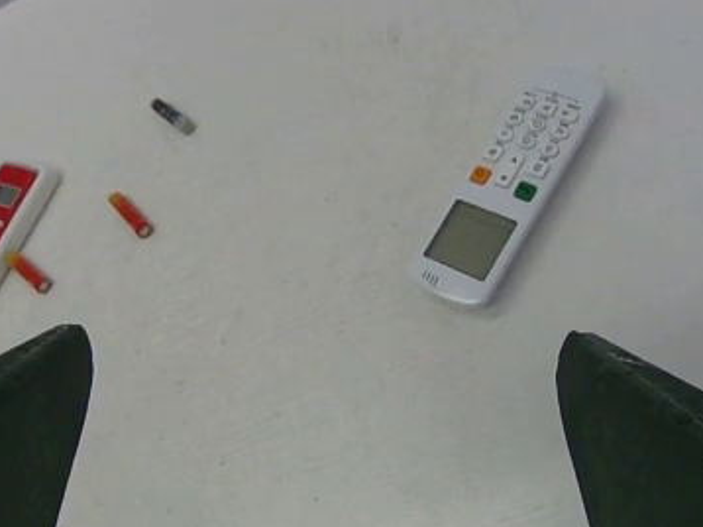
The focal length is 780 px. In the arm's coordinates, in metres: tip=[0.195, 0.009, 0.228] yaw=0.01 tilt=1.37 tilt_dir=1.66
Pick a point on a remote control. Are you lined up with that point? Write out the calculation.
Remote control: pixel (493, 207)
Going straight down, the gripper lands at: (520, 521)
Error right in the picture ≈ 0.007 m (as if seen from straight overhead; perspective puts the point's pixel left of the landing spot)
Error up in the picture ≈ 0.151 m
Picture right, in the arm's axes = (cos(yaw), sin(yaw)) = (cos(0.01), sin(0.01)) = (1.000, 0.010)
Picture up, in the arm's axes = (-sin(yaw), cos(yaw)) = (-0.010, 1.000)
Move = error right × picture right + error up × picture up = 0.007 × (1.000, 0.010) + 0.151 × (-0.010, 1.000) = (0.005, 0.151) m
Goal = tip + move = (0.195, 0.009) + (0.005, 0.151) = (0.200, 0.160) m
Length of the move = √(0.005² + 0.151²) = 0.151 m
Lined up (within 0.02 m)? 0.151 ≥ 0.02, so no
